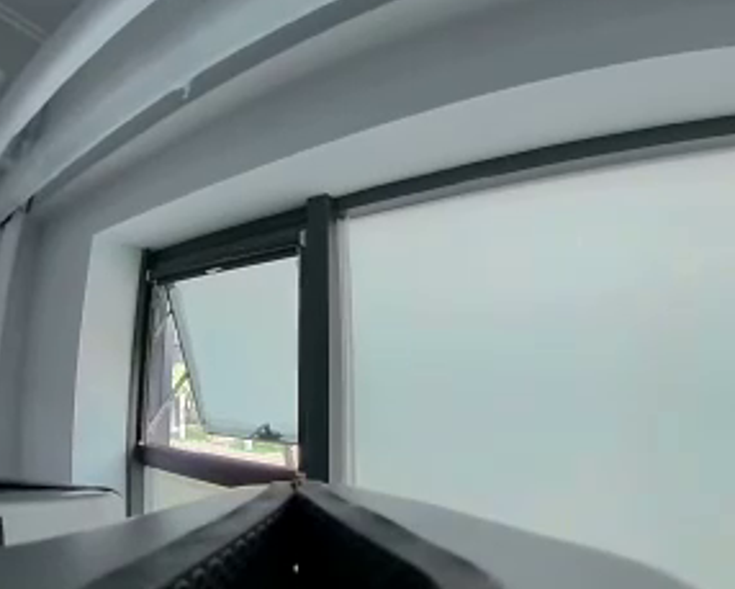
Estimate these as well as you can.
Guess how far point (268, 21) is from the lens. 72.0 cm
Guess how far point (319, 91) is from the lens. 92.6 cm
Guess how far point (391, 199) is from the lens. 112.7 cm
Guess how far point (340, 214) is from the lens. 119.9 cm
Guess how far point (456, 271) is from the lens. 107.2 cm
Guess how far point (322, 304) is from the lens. 111.4 cm
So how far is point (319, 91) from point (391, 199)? 36.8 cm
